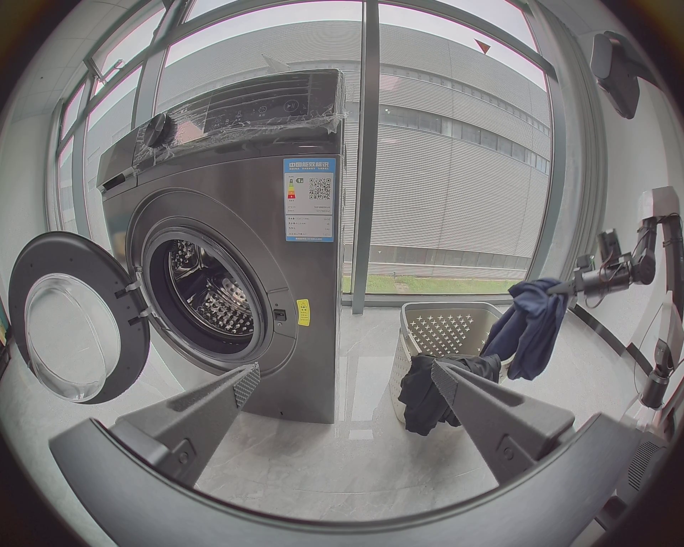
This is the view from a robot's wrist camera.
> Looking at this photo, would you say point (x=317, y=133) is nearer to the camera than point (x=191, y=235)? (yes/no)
Yes.
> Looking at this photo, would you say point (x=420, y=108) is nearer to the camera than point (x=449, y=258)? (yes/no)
Yes.
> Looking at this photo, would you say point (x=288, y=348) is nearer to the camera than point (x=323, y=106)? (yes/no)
No.
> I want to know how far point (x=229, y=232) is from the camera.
It's about 0.254 m away.
